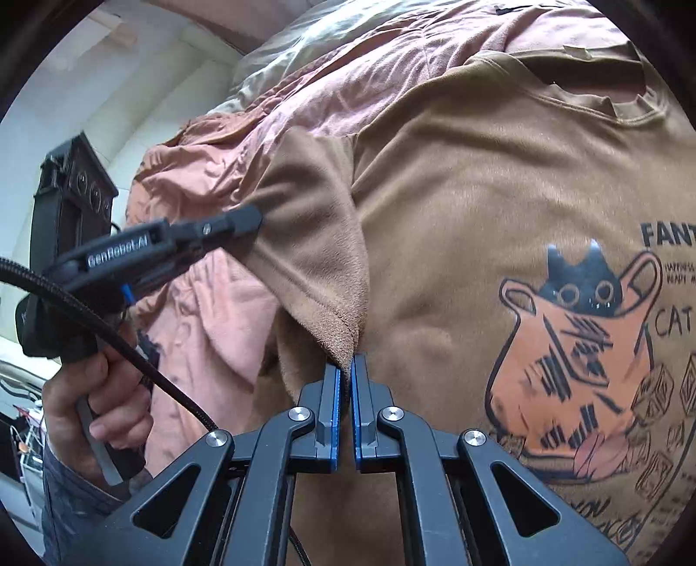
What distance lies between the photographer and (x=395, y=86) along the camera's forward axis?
0.774ft

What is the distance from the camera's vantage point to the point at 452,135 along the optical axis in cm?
16.3

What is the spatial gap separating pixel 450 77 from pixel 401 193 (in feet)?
0.378

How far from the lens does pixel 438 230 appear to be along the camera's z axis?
15.1cm

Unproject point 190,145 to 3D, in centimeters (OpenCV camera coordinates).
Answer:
(-38.2, -36.5, 52.2)

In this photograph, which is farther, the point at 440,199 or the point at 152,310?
the point at 152,310

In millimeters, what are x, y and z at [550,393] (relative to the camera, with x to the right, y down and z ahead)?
(87, 42, 87)

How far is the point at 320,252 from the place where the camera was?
150 millimetres

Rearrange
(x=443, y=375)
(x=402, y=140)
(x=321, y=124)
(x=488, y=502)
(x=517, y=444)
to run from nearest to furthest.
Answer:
(x=488, y=502) → (x=517, y=444) → (x=443, y=375) → (x=402, y=140) → (x=321, y=124)

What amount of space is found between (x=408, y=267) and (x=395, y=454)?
0.108 m

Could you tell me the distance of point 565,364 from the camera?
87 millimetres

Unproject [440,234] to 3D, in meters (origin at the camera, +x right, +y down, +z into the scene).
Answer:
(0.055, -0.034, 0.149)

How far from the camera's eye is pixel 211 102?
0.858 meters

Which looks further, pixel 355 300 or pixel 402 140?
pixel 402 140

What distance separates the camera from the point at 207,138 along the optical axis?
0.534 metres

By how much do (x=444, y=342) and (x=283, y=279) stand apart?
0.305ft

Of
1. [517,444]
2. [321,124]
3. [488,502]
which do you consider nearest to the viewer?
[488,502]

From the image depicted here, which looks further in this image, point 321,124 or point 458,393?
point 321,124

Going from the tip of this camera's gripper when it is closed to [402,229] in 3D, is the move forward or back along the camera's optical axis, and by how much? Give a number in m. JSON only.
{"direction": "forward", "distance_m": 0.039}

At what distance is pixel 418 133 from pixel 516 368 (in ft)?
0.584

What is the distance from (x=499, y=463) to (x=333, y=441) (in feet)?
0.167

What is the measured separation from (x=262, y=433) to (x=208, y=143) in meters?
0.678

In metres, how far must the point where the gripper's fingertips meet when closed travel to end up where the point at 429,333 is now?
0.046

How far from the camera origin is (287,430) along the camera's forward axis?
74 millimetres

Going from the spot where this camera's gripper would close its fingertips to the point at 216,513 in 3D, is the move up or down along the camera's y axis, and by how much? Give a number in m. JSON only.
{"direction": "down", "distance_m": 0.020}

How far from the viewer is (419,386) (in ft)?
0.422

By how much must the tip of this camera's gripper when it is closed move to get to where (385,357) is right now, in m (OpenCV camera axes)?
(0.021, -0.002, 0.018)
